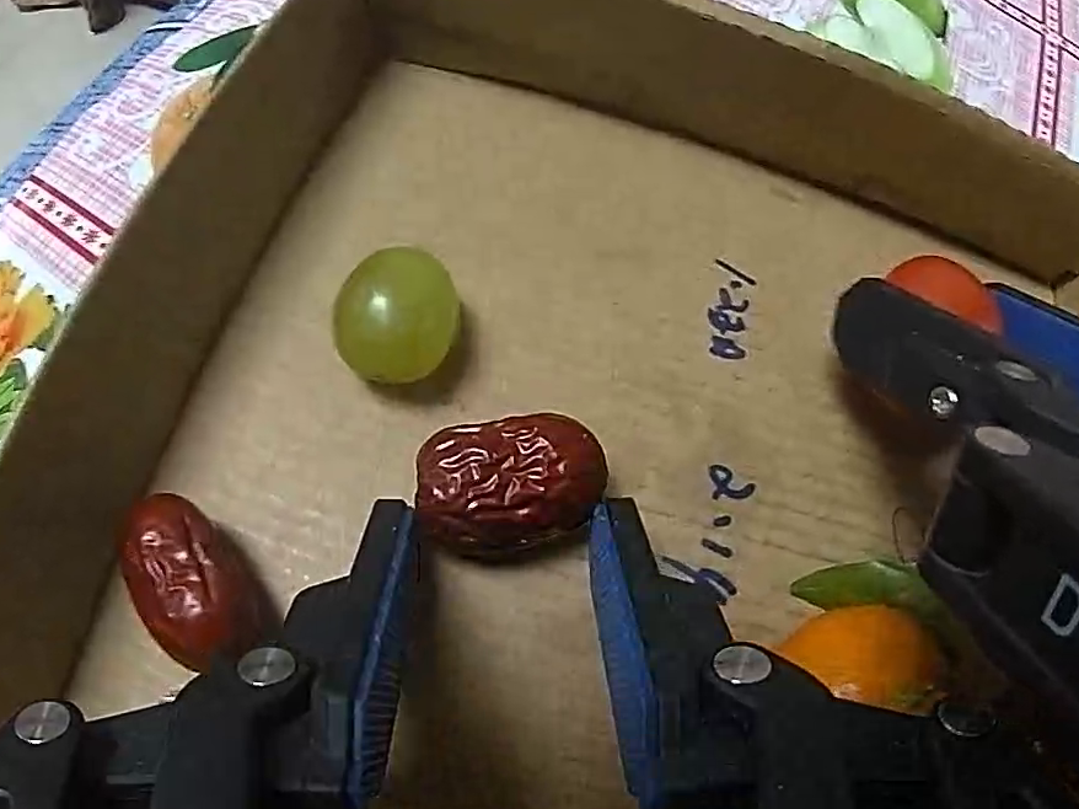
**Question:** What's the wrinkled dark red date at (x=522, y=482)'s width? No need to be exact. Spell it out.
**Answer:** two centimetres

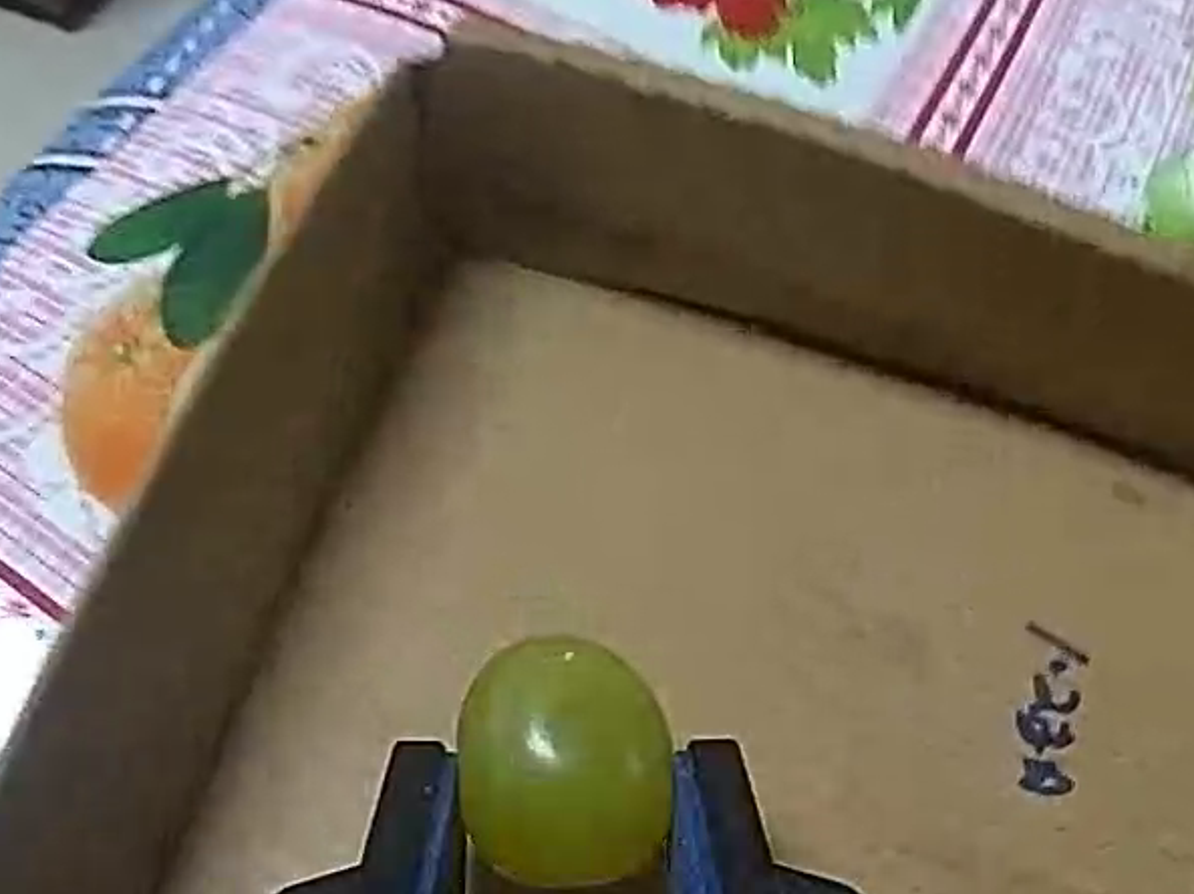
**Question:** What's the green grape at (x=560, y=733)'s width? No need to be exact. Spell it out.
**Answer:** two centimetres

